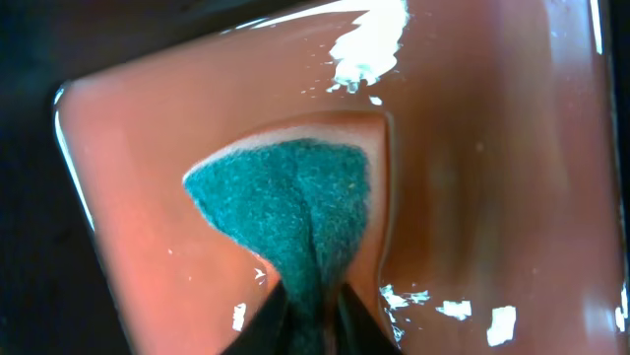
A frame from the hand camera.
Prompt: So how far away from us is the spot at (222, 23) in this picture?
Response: 9.2 cm

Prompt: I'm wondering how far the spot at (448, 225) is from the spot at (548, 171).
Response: 3.0 cm

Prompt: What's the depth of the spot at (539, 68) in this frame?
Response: 8.1 cm

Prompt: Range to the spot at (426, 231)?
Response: 9.6 cm

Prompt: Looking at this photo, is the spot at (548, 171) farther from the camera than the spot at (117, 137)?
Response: no

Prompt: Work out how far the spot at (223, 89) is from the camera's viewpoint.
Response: 10.0 cm

